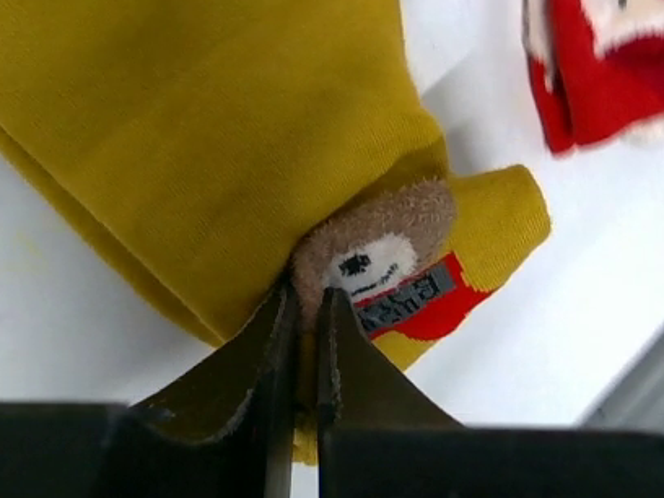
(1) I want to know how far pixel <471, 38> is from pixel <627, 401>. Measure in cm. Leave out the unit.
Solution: 19.0
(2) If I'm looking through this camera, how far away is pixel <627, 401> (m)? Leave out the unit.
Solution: 0.276
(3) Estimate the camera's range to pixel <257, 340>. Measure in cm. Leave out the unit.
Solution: 10.7
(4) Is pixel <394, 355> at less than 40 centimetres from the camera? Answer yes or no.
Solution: Yes
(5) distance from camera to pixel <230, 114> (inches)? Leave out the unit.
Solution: 4.9
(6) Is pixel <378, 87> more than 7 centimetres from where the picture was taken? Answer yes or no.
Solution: Yes
